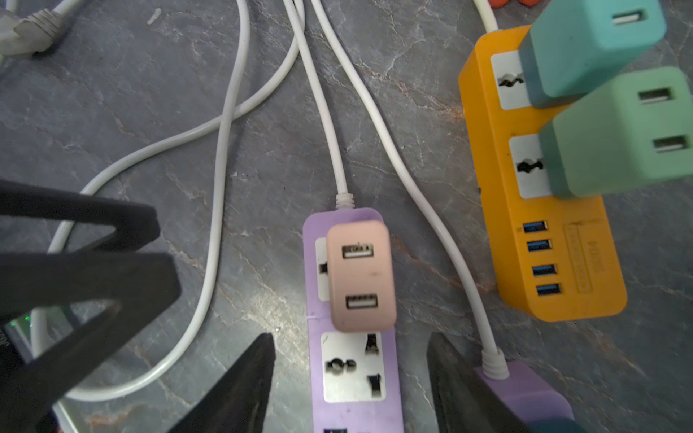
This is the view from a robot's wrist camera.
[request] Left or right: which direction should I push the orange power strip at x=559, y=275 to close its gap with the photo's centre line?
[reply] left
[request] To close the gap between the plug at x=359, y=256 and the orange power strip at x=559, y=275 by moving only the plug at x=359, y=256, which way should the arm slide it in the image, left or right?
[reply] right
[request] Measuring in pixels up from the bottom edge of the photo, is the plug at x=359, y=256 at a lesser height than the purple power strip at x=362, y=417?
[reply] no
